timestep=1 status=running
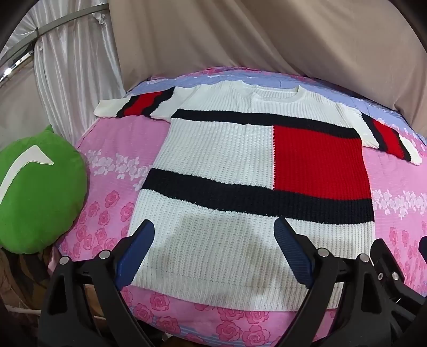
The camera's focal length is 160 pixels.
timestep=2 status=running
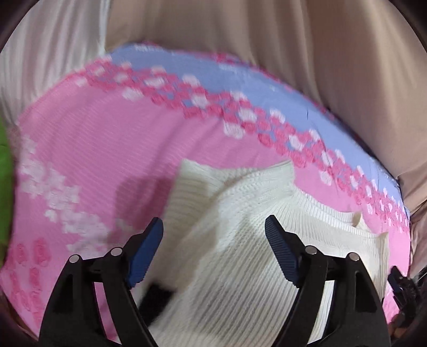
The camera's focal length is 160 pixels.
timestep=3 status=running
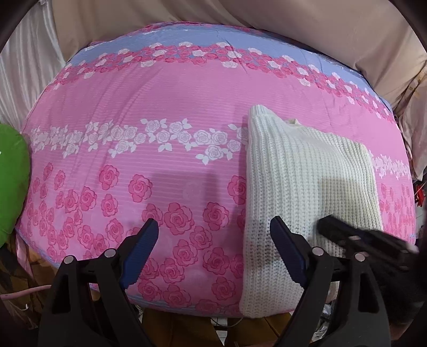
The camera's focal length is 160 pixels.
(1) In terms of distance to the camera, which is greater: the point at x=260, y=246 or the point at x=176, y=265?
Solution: point at x=176, y=265
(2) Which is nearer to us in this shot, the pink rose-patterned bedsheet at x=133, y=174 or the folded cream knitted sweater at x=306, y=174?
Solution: folded cream knitted sweater
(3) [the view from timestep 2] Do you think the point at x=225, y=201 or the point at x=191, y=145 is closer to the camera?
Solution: point at x=225, y=201
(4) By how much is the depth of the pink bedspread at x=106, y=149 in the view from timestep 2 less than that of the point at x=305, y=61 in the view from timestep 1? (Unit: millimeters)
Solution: 261
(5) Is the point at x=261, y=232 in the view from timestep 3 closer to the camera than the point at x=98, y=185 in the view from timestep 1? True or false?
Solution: True
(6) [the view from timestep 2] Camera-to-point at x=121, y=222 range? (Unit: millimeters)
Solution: 139
